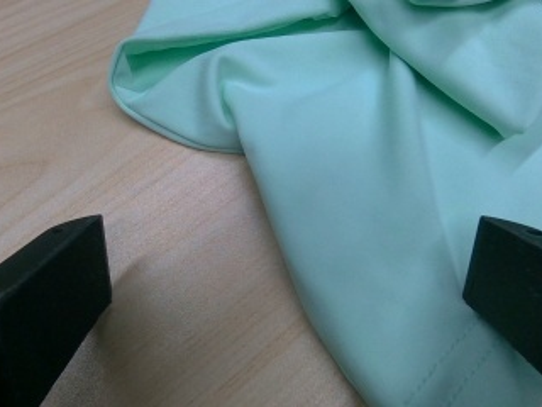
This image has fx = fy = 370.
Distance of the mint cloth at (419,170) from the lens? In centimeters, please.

11.5cm

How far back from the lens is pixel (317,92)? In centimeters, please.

12.4cm

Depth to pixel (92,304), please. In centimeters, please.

7.2cm

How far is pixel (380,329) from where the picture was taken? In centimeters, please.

9.4cm

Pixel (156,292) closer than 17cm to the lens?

yes

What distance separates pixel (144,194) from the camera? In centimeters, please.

10.9cm

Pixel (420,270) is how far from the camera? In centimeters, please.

10.0cm

